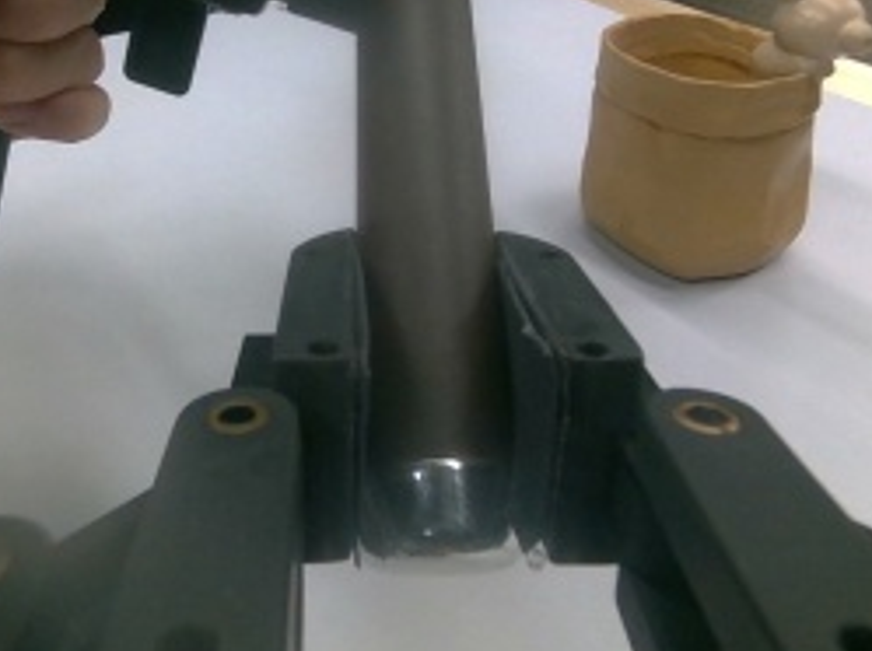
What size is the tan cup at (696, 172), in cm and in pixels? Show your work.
Real size ≈ 10.4 cm
Endpoints: (682, 278), (718, 21)
Size in pixels = √((718 - 682)² + (278 - 21)²) = 260 px
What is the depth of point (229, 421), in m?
0.066
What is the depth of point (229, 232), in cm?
33.2
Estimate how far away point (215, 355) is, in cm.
27.0
